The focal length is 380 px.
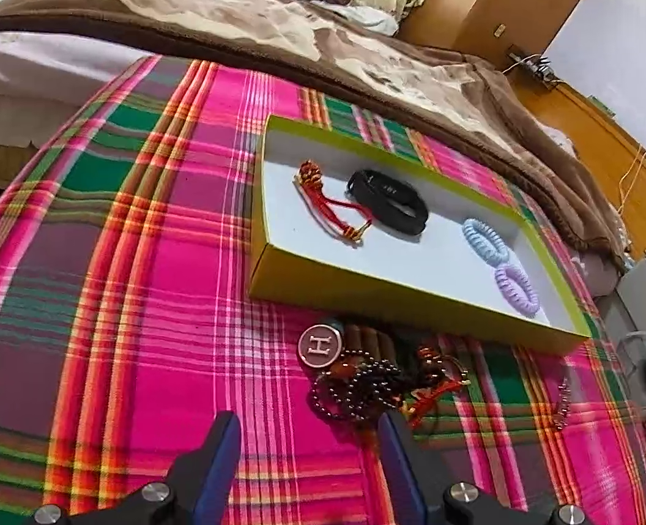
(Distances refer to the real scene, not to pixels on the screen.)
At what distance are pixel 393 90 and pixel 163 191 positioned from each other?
2.812ft

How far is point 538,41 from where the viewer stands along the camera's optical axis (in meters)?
1.690

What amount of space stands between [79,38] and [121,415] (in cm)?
55.6

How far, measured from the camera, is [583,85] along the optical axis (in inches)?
57.52

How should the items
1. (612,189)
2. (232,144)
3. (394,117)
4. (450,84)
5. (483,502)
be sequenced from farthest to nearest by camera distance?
(450,84) > (612,189) > (394,117) > (232,144) > (483,502)

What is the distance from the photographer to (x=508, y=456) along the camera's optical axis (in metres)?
0.178

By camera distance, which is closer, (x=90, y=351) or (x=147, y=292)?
(x=90, y=351)

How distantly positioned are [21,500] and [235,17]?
1.045 meters

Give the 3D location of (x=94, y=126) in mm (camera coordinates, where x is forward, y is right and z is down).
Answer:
(219, -157, -103)

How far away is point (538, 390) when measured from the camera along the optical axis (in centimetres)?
23.1

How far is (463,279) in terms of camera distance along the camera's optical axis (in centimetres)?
27.1

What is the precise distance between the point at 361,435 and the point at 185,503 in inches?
4.04

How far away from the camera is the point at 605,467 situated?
209mm

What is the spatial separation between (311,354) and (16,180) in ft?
0.653

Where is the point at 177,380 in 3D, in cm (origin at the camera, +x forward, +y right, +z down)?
(13.5, -5.8, 4.5)

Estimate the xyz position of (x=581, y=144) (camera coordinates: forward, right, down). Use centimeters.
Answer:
(137.4, 117.6, -59.1)

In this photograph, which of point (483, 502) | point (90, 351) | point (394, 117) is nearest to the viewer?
point (483, 502)

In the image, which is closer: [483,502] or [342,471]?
[483,502]

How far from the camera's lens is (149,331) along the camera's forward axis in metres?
0.144

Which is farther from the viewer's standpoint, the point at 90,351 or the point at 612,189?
the point at 612,189

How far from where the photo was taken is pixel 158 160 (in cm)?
22.3

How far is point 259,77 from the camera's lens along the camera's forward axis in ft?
1.264
